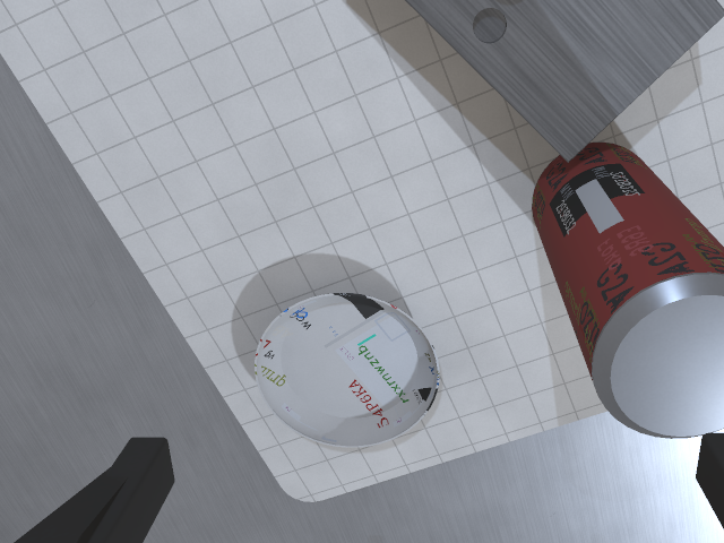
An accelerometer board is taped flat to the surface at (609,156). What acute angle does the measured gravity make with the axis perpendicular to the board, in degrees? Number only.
90
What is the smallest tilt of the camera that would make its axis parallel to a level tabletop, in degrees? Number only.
64
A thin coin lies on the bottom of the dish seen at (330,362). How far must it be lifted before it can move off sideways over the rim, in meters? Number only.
0.01
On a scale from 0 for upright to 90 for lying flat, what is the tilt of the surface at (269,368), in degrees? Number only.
46
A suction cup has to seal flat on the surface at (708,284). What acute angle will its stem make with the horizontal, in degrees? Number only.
45
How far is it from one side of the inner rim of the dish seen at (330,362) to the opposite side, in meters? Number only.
0.09
